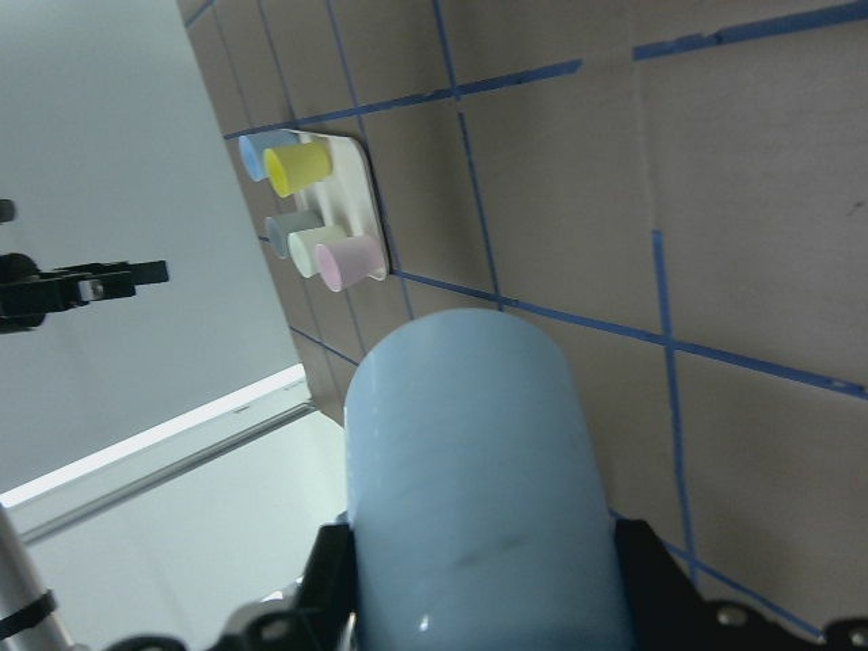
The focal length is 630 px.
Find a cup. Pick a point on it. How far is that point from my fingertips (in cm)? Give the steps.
Where the fingertips would meet: pixel (483, 554), depth ≈ 16.0 cm
Cup: pixel (345, 261), depth ≈ 93.1 cm
Forward = object depth - fingertip depth = 93.1 - 16.0 = 77.1 cm
Right of the fingertips ≈ -14.6 cm
Down from the fingertips ≈ -15.6 cm
Distance = √(forward² + right² + down²) = √(77.1² + (-14.6)² + (-15.6)²) = 80.0 cm
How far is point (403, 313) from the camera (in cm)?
100.4
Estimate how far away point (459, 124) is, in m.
0.682
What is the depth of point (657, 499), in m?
0.659
